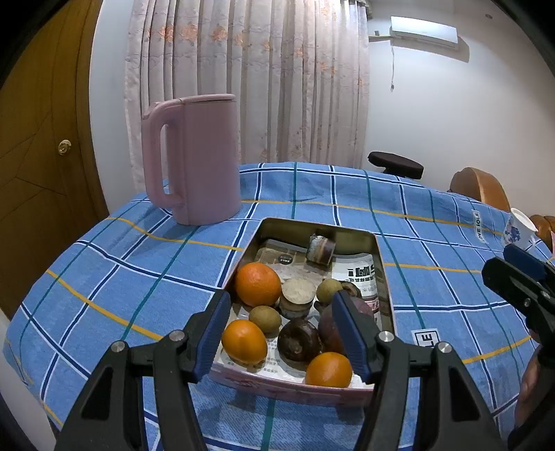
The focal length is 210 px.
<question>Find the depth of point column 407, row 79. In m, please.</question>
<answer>Around 1.606 m.</answer>
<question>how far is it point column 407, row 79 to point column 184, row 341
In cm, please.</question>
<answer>Around 287.0 cm.</answer>
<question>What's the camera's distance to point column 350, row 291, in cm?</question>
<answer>Around 19.9 cm.</answer>
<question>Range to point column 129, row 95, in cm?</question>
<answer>Around 49.8 cm.</answer>
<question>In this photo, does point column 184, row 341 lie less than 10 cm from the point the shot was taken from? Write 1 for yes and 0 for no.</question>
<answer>1</answer>
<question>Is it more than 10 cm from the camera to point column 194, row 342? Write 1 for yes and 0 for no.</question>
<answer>0</answer>
